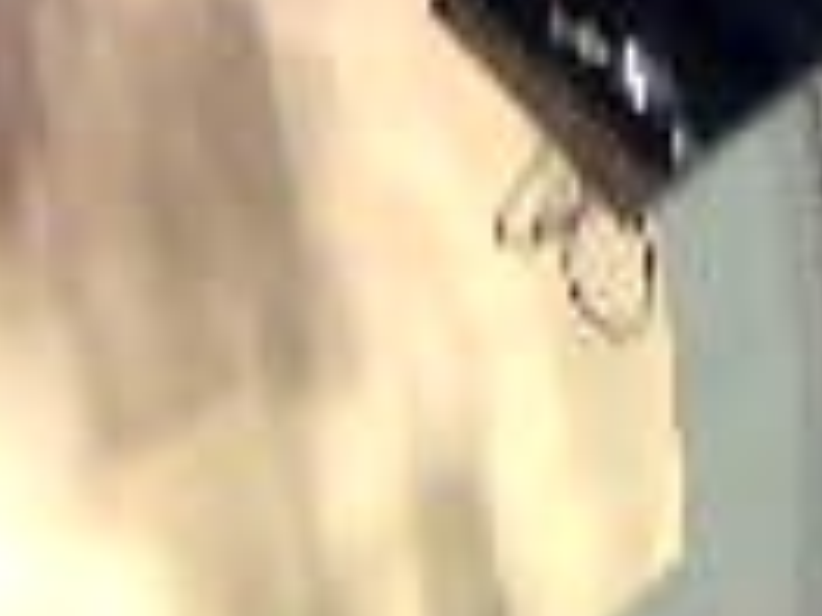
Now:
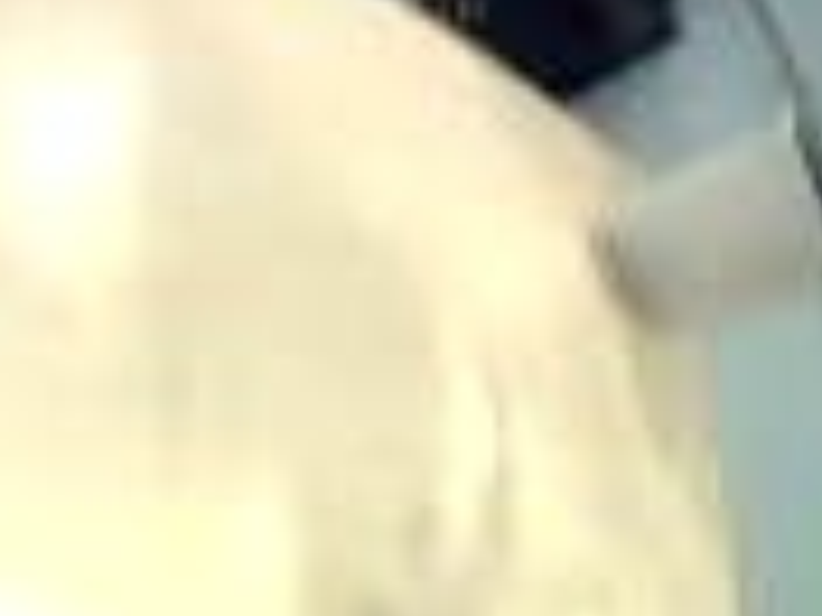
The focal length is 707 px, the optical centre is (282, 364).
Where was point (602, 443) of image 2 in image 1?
[541, 182]
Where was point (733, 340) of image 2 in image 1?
hidden
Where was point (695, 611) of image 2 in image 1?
[633, 352]
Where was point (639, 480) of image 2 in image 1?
[578, 220]
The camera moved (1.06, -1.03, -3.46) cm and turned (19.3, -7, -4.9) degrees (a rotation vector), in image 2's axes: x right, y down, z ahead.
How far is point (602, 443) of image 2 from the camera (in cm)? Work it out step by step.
Match in image 1: (541, 182)
Lens distortion: too large to triangulate
Estimated depth ≈ 57.0 cm
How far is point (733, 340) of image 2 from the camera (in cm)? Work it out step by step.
Match in image 1: hidden, so can't triangulate
Estimated depth ≈ 111.2 cm
